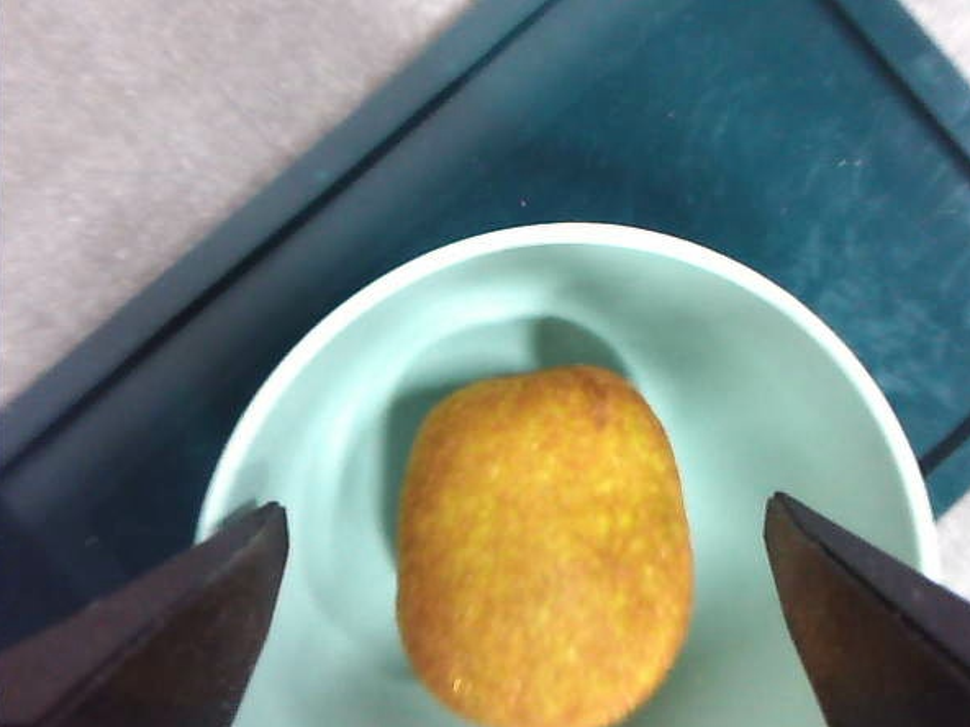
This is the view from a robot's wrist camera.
How far is the bowl at (766, 372) in front of your fingers, counting only the direction they point, in millimetres? Leave out the unit.
Answer:
31
Which ways, and how much each, should the gripper shift so its fingertips land on the yellowish fruit at (544, 544), in millimetres? Leave out the unit. Use signs: + is left and up and forward.
Answer:
[-2, -8, 4]
What direction, left or right, puts the gripper in line with the bowl at (766, 372)?
Answer:
right
For alignment with the bowl at (766, 372), how much vertical motion in the tool frame does the gripper need, in millimetres? Leave out the unit. Count up as positive.
Answer:
13
